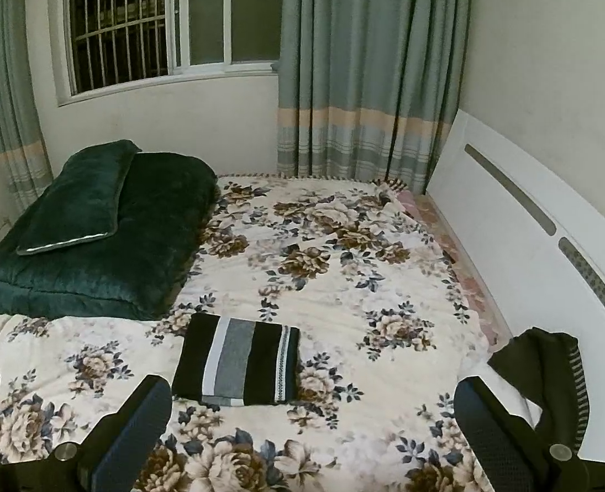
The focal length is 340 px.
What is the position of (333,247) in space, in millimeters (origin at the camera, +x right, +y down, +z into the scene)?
(106, 6, 1151)

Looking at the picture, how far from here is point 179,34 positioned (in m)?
1.445

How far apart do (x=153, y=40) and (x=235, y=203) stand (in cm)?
114.8

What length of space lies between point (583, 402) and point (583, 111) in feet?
2.555

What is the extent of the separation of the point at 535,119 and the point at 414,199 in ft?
2.476

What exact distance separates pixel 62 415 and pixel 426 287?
1111 mm

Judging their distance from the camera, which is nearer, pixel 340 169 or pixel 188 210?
pixel 188 210

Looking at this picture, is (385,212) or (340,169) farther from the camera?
(340,169)

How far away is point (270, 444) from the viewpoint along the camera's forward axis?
0.623m

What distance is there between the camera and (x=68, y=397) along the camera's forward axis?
2.118ft

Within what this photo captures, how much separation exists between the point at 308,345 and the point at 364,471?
359 mm

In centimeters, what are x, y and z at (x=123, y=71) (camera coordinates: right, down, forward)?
(-104.7, -104.1, 158.3)

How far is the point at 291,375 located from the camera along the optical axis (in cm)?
72.6

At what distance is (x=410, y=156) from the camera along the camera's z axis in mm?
1654

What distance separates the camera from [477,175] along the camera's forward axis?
4.031 ft

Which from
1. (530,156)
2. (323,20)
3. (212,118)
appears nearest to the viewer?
(530,156)

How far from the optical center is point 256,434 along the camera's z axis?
2.096 feet

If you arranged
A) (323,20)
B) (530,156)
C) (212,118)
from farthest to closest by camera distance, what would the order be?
1. (212,118)
2. (323,20)
3. (530,156)

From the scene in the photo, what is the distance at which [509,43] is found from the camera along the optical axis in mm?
962

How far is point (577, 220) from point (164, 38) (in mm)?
2025

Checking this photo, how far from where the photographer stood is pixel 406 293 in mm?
988

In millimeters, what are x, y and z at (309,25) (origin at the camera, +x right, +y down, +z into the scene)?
(20, -989, 1276)

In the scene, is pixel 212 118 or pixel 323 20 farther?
pixel 212 118
